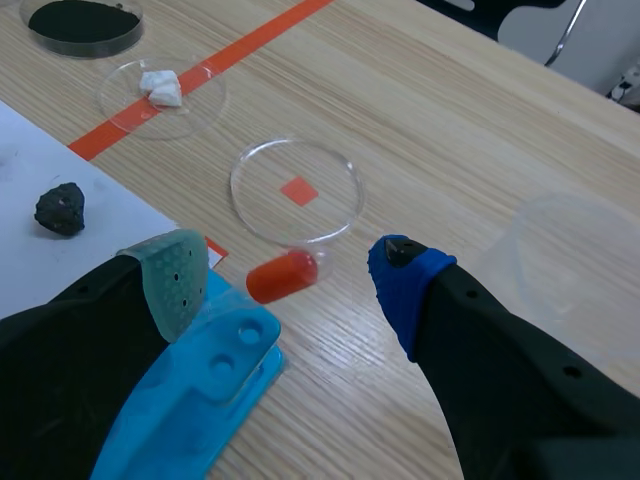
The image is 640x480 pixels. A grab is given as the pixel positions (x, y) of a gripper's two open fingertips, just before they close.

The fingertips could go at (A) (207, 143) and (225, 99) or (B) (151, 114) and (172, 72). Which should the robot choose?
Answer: B

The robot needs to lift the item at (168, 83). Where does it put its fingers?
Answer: [[112, 90], [208, 90]]

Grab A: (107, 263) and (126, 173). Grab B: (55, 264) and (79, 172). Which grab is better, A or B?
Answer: B

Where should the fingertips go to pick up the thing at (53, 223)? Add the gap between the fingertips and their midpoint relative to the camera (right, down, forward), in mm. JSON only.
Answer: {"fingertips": [[27, 211], [106, 218]], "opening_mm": 44, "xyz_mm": [-152, -14, 227]}

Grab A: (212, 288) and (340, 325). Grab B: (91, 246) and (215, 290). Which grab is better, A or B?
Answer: A

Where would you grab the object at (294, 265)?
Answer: [[263, 247], [274, 367]]

